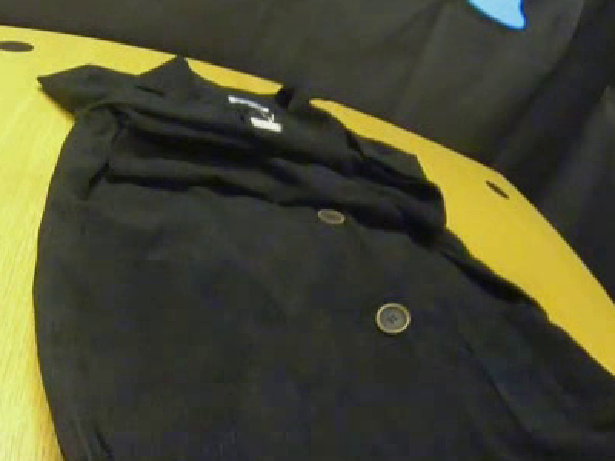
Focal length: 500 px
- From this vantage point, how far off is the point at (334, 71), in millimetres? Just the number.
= 848
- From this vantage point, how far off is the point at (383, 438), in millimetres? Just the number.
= 208
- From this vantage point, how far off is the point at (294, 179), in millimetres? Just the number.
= 361
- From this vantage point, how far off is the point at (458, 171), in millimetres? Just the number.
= 802
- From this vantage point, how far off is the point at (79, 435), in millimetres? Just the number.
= 136
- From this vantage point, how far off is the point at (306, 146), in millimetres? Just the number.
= 370
